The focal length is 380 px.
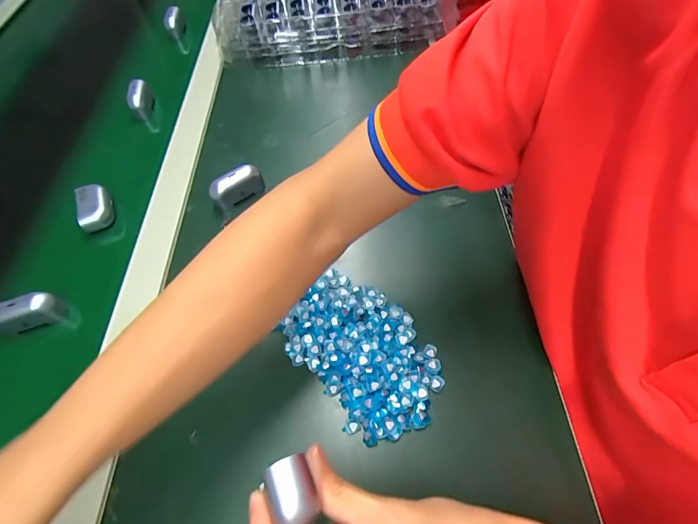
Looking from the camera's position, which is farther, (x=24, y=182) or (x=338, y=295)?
(x=24, y=182)

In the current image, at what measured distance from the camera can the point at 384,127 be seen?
0.204m

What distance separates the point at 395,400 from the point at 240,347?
0.450ft

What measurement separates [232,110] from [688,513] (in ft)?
1.952

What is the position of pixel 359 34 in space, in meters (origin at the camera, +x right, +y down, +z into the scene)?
(0.015, -0.327, 0.544)

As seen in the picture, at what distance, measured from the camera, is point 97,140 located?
1.125 m

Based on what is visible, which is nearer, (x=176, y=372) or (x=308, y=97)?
(x=176, y=372)

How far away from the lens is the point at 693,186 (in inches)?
5.95

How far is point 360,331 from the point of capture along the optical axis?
13.00 inches

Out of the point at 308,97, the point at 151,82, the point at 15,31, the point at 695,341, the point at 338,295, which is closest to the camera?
the point at 695,341

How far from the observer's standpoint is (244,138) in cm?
48.8

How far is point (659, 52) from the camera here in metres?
0.151

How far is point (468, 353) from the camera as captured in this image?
38.0 cm

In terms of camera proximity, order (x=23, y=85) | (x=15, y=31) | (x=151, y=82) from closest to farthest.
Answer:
(x=15, y=31)
(x=23, y=85)
(x=151, y=82)

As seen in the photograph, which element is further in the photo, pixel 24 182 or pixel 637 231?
pixel 24 182

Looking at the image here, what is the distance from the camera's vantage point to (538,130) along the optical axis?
190mm

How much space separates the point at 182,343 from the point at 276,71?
0.495 m

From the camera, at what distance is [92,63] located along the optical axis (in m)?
1.005

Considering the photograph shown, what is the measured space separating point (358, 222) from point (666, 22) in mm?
161

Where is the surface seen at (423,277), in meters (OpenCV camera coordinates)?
(0.078, 0.017, 0.400)

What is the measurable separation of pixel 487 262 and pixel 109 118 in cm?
117.4

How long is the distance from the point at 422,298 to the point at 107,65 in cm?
116.8

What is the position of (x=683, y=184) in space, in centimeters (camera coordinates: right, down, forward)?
(13.6, -3.2, 15.4)
